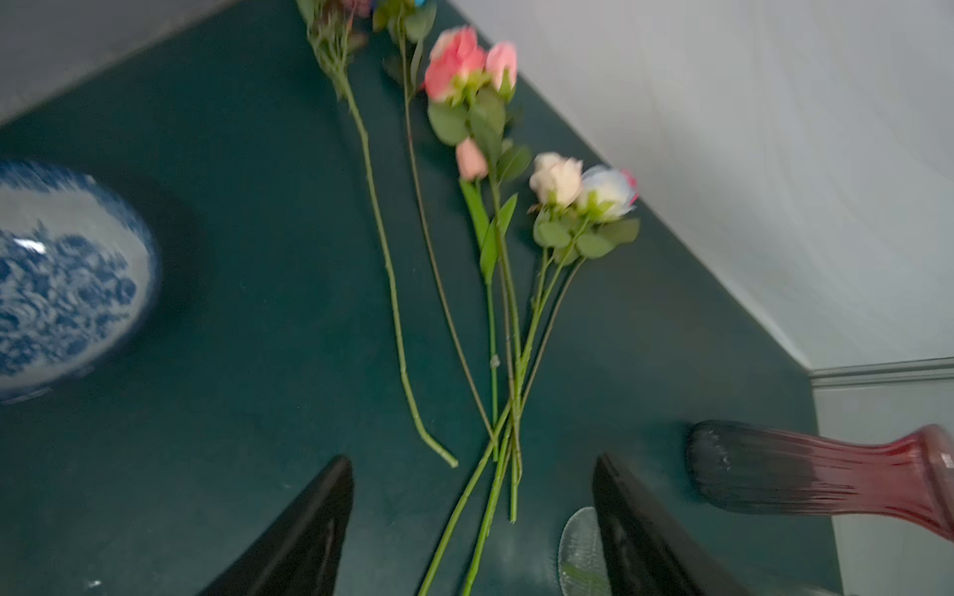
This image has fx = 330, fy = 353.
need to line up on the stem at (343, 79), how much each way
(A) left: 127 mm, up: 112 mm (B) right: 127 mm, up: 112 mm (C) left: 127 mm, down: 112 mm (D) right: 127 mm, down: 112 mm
A
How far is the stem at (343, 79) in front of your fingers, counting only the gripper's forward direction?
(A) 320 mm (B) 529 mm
A
